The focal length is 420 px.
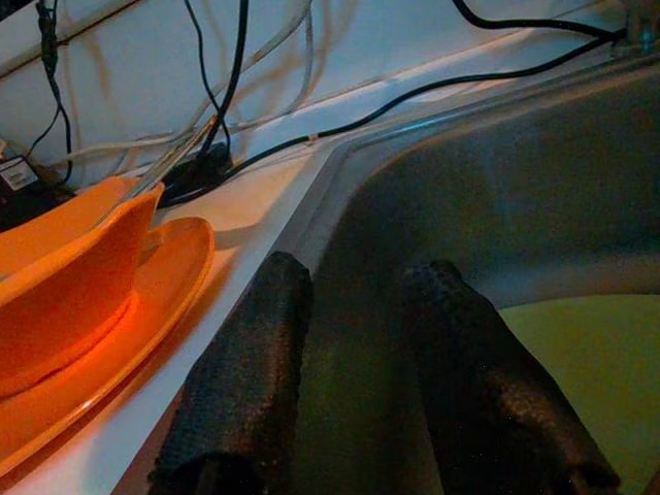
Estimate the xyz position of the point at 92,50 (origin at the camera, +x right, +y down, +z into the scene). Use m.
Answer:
(-0.278, -0.221, 0.471)

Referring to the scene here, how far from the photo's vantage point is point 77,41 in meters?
0.469

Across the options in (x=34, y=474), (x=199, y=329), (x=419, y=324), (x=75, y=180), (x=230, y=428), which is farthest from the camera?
(x=75, y=180)

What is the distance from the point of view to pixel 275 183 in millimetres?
370

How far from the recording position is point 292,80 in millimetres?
445

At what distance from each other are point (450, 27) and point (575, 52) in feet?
0.364

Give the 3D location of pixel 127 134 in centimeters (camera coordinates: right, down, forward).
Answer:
(-26.1, -13.6, 52.2)

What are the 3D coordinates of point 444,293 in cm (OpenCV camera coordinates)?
(2.2, 1.0, 8.2)

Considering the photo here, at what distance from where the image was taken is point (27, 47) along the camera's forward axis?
0.466 meters

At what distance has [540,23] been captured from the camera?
1.153 ft

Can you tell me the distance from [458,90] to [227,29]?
0.243m

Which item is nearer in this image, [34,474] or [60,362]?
[34,474]

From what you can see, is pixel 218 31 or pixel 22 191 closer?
pixel 218 31

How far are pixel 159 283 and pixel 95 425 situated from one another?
4.06 inches

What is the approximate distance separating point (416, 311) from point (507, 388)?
0.101ft

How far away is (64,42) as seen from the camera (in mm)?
467

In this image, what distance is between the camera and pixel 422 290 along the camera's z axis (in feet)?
0.293

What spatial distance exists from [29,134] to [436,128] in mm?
560

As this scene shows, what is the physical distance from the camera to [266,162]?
0.448m

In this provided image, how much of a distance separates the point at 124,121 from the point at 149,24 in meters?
0.128

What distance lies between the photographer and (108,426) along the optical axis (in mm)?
150

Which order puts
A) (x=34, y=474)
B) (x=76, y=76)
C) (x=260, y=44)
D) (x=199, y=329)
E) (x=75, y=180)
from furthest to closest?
(x=75, y=180) > (x=76, y=76) > (x=260, y=44) > (x=199, y=329) > (x=34, y=474)
